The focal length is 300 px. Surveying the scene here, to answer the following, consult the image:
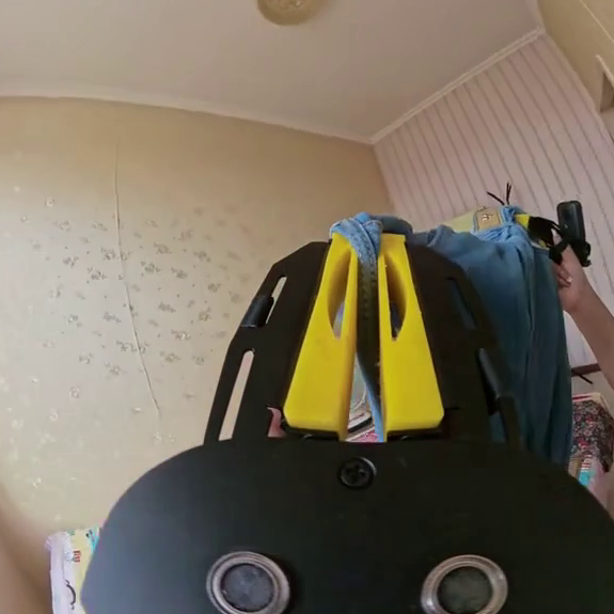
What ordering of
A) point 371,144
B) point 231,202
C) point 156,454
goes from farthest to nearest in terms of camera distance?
1. point 371,144
2. point 231,202
3. point 156,454

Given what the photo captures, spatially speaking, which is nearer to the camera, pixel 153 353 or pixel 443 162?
pixel 153 353

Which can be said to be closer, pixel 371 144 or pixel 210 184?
pixel 210 184

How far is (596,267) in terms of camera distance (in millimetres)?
1655

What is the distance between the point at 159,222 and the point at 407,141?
257.7cm

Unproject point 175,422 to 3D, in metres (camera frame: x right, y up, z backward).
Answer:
(-0.777, -0.689, -1.663)

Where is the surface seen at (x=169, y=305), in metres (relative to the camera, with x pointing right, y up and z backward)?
(-0.847, -0.022, -1.788)

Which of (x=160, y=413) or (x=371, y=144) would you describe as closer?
(x=160, y=413)

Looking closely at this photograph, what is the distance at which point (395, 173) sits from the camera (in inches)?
116.47

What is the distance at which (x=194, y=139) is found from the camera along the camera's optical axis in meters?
2.02

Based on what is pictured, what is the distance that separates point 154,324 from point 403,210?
2.51m

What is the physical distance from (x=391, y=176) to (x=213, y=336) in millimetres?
2482

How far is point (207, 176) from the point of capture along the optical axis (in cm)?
205.1

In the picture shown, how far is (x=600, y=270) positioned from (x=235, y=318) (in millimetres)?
2833

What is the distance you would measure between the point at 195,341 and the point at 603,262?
306.9 cm

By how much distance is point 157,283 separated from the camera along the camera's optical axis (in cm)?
176.9

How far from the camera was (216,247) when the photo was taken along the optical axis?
79.40 inches

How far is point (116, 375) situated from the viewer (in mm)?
1529

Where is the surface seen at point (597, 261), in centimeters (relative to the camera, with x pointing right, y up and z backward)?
(229.6, 23.8, -163.9)

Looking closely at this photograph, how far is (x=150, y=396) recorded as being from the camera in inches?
63.52

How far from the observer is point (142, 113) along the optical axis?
1809mm

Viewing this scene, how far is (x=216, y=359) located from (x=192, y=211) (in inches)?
38.76

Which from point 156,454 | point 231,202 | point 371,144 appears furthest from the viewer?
point 371,144
